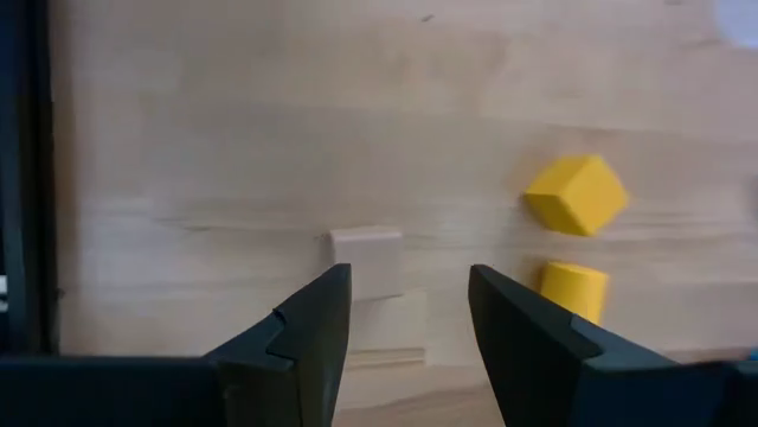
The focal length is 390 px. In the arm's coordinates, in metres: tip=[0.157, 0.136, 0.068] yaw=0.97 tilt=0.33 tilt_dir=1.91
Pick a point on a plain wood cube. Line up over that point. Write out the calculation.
Plain wood cube: pixel (367, 247)
Where the gripper would land: (370, 244)
Error right in the picture ≈ -0.001 m
Error up in the picture ≈ -0.002 m
Picture right, in the arm's axes = (cos(yaw), sin(yaw)) = (cos(0.97), sin(0.97)) = (0.565, 0.825)
Picture up, in the arm's axes = (-sin(yaw), cos(yaw)) = (-0.825, 0.565)
Move = error right × picture right + error up × picture up = -0.001 × (0.565, 0.825) + (-0.002) × (-0.825, 0.565) = (0.001, -0.002) m
New position = tip + move = (0.157, 0.136) + (0.001, -0.002) = (0.158, 0.134) m
Distance to move = √(0.001² + (-0.002)²) = 0.002 m
Lined up already (within 0.02 m)? 0.002 < 0.02, so yes
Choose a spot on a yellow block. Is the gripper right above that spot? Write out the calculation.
Yellow block: pixel (575, 196)
Where the gripper would land: (370, 244)
Error right in the picture ≈ 0.097 m
Error up in the picture ≈ 0.023 m
Picture right, in the arm's axes = (cos(yaw), sin(yaw)) = (cos(0.97), sin(0.97)) = (0.565, 0.825)
Picture up, in the arm's axes = (-sin(yaw), cos(yaw)) = (-0.825, 0.565)
Move = error right × picture right + error up × picture up = 0.097 × (0.565, 0.825) + 0.023 × (-0.825, 0.565) = (0.036, 0.093) m
New position = tip + move = (0.157, 0.136) + (0.036, 0.093) = (0.193, 0.229) m
Distance to move = √(0.036² + 0.093²) = 0.100 m
Lined up (within 0.02 m)? 0.100 ≥ 0.02, so no
